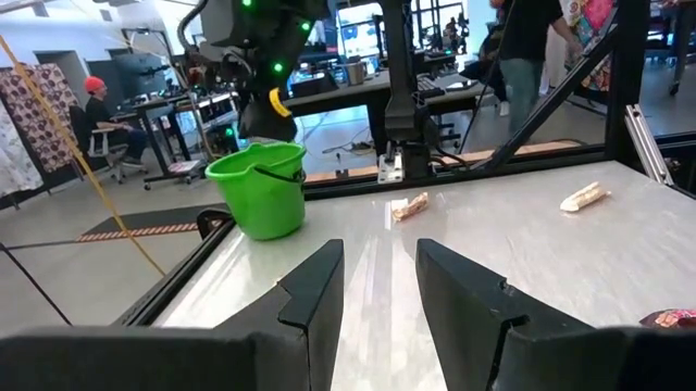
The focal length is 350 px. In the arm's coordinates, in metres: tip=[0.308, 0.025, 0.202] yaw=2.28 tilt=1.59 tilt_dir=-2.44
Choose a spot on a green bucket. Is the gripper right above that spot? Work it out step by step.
Green bucket: pixel (257, 174)
Where the gripper would land: below the picture
Offset right in the picture ≈ -0.162 m
Offset up in the picture ≈ 0.409 m
Picture right, in the arm's axes = (cos(yaw), sin(yaw)) = (cos(2.28), sin(2.28)) = (-0.651, 0.759)
Picture up, in the arm's axes = (-sin(yaw), cos(yaw)) = (-0.759, -0.651)
Move = offset right × picture right + offset up × picture up = -0.162 × (-0.651, 0.759) + 0.409 × (-0.759, -0.651) = (-0.205, -0.389) m
New position = tip + move = (0.308, 0.025) + (-0.205, -0.389) = (0.103, -0.364) m
Distance to move = √((-0.205)² + (-0.389)²) = 0.440 m
Lined up (within 0.02 m)? 0.440 ≥ 0.02, so no
